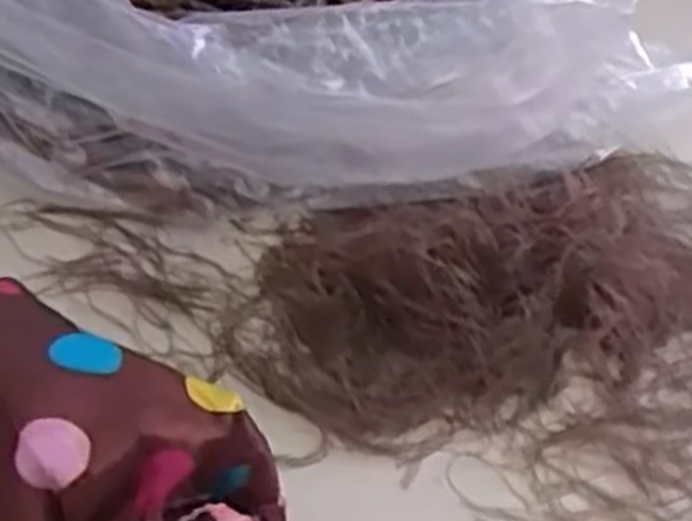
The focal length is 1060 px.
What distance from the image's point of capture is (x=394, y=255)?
360 mm

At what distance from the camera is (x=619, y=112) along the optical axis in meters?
0.447

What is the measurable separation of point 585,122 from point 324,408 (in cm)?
17.1

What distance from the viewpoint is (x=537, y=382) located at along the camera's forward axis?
37.6cm

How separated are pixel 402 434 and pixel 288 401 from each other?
0.040 m

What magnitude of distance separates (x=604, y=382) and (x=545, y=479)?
1.76 inches

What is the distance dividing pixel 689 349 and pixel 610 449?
5.4 cm

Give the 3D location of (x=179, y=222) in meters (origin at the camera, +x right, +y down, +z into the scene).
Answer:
(-0.063, -0.014, 0.404)

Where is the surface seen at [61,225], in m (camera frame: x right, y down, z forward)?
(-0.108, -0.013, 0.406)

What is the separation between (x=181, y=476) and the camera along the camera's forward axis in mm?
243

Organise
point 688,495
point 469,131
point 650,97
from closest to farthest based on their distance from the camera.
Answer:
1. point 688,495
2. point 469,131
3. point 650,97

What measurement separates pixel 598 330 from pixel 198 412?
167 mm

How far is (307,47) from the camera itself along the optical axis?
1.197 feet

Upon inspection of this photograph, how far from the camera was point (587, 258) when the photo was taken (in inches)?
14.99

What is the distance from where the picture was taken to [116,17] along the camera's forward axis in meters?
0.346

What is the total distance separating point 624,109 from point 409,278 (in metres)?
0.147

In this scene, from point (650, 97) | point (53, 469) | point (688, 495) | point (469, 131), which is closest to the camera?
point (53, 469)

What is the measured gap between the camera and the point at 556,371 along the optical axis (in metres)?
0.381

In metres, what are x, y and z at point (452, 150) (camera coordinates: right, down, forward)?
(0.040, -0.041, 0.395)

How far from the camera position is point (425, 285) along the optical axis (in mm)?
363

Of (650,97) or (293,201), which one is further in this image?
(650,97)

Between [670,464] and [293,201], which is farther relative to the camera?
[293,201]

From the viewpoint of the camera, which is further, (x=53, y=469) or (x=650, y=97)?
(x=650, y=97)
